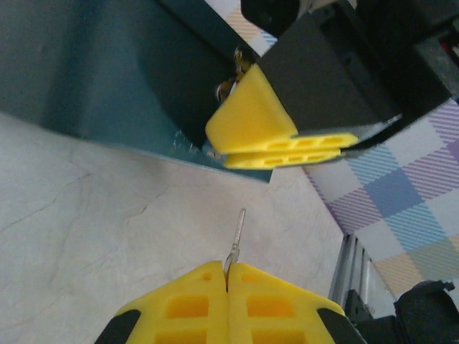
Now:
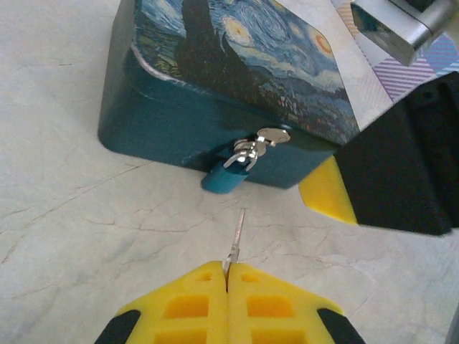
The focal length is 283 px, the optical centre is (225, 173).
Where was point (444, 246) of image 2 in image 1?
[316, 245]
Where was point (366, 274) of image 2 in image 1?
hidden
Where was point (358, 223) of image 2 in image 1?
moved
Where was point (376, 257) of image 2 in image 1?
hidden
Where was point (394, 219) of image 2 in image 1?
moved
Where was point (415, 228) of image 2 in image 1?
moved
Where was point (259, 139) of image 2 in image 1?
moved
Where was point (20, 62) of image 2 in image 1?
out of view
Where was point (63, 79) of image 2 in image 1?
out of view
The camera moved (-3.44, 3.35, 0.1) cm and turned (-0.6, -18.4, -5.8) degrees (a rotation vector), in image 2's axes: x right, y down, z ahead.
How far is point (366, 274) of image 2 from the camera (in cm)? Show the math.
In image 1: hidden, so can't triangulate
Depth ≈ 26.9 cm
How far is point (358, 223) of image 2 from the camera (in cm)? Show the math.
In image 1: it moved, so can't triangulate
Depth ≈ 12.9 cm
